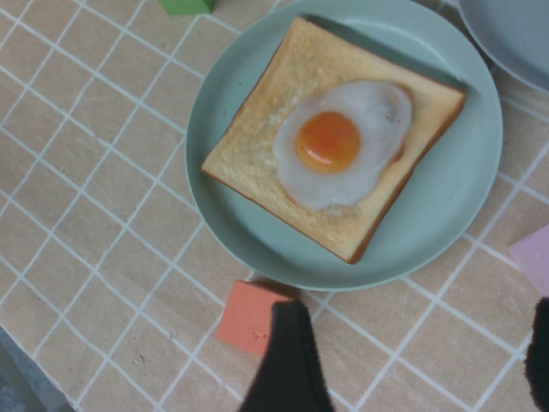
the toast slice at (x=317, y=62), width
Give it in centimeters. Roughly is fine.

about 11 cm

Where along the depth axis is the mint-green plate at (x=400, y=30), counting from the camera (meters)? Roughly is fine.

about 0.32 m

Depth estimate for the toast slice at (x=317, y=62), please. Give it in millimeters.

about 310 mm

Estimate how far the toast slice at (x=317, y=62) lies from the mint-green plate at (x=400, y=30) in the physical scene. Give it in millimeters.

about 60 mm

